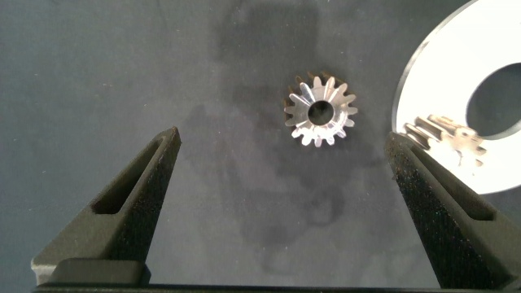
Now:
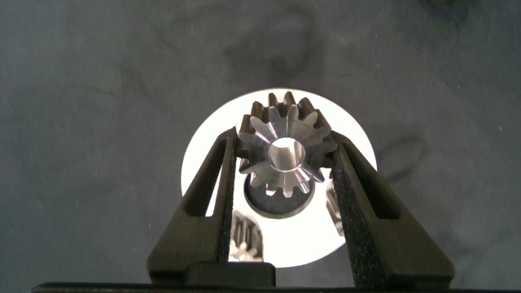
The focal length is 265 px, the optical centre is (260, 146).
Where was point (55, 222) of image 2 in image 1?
[237, 44]
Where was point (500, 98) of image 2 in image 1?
out of view
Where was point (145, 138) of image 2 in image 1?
out of view
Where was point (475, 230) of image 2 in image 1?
out of view
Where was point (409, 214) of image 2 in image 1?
on the gripper
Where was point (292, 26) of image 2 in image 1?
out of view
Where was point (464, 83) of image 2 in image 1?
out of view
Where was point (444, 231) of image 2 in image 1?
out of view
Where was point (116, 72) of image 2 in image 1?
out of view
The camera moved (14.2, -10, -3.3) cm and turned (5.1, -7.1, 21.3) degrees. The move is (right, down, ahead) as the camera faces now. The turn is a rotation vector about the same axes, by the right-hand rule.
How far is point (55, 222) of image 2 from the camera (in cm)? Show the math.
Match in image 1: (237, 44)
Lens distortion: small
With the camera's turn undone = (237, 44) rotated by (-5.1, 7.1, -21.3) degrees = (239, 79)
Disparity in x = 239 - 55 = 184 px
Pixels from centre = 239 - 260 = -21 px
Depth = (focal length * move right - pixels from centre * move ahead) / disparity = (265 * 14.2 - (-21) * (-3.3)) / 184 = (3763 - 69.3) / 184 = 3693.7 / 184 = 20.1 cm
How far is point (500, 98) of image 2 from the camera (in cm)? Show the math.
Match in image 1: out of view, so can't triangulate
Depth ≈ 17.7 cm
